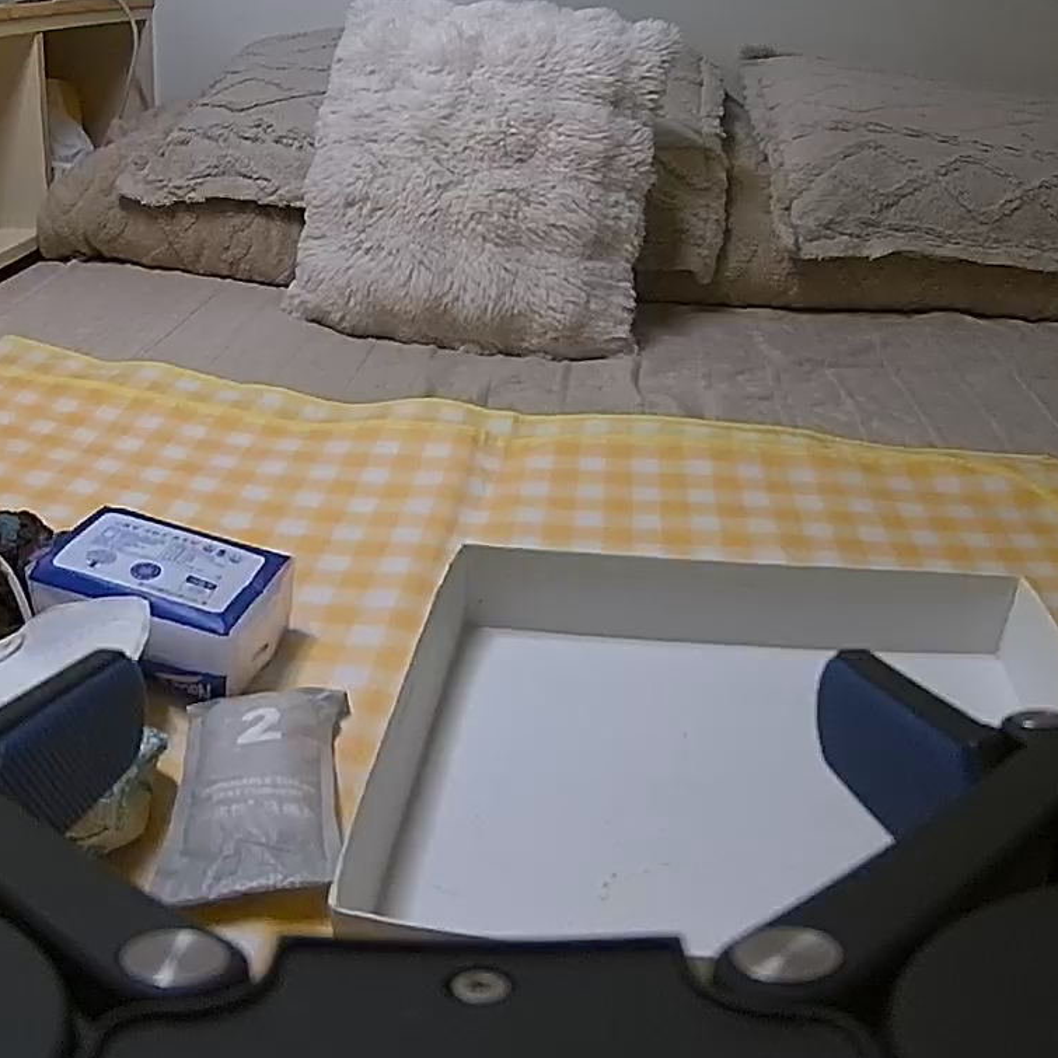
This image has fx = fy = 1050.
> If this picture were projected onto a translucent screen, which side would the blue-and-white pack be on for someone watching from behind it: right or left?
right
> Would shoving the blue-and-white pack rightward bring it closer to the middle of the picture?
yes
